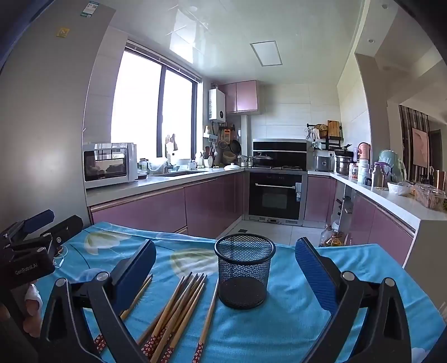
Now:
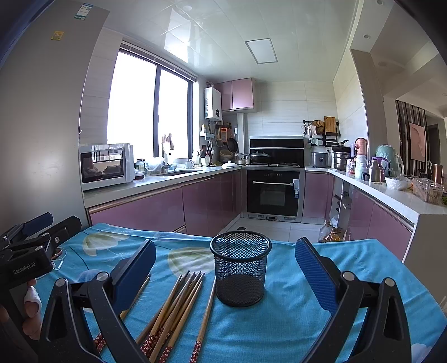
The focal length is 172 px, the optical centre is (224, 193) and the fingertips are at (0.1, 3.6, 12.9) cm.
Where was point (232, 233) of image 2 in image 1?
[236, 236]
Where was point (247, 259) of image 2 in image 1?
[251, 262]
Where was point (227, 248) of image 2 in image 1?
[230, 251]
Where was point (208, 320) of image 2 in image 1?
[210, 322]
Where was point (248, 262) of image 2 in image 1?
[251, 265]
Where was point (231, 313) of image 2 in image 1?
[233, 315]
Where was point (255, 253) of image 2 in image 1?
[259, 256]
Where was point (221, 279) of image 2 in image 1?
[224, 281]
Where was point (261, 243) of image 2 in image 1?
[264, 246]
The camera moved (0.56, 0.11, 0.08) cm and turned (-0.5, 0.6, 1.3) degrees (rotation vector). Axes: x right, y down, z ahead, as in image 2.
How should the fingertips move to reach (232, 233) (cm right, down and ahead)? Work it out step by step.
Match in image 1: (236, 236)
Lens distortion: small
Without the rotation = (236, 236) rotated by (0.5, -0.6, -1.3) degrees = (235, 234)
Parallax in x = 235 - 232 = 3 px, too small to triangulate
Depth ≈ 27.4 cm
Right of the camera = (x - centre x) × depth / focal length = (232 - 224) × 27.4 / 172 = 1.3 cm
Down from the camera = (y - centre y) × depth / focal length = (233 - 193) × 27.4 / 172 = 6.4 cm
Offset = (right, down, depth) - fingertips = (1.3, 6.4, 27.4) - (0.1, 3.6, 12.9) = (1.2, 2.8, 14.5) cm
Between the fingers? no
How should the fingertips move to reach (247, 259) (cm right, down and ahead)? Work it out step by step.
Match in image 1: (251, 262)
Lens distortion: small
Without the rotation = (251, 262) rotated by (0.5, -0.6, -1.3) degrees = (251, 260)
Parallax in x = 251 - 247 = 4 px, too small to triangulate
Depth ≈ 20.3 cm
Right of the camera ≈ 2.9 cm
Down from the camera ≈ 8.2 cm
Offset = (right, down, depth) - fingertips = (2.9, 8.2, 20.3) - (0.1, 3.6, 12.9) = (2.8, 4.6, 7.4) cm
Between the fingers? no
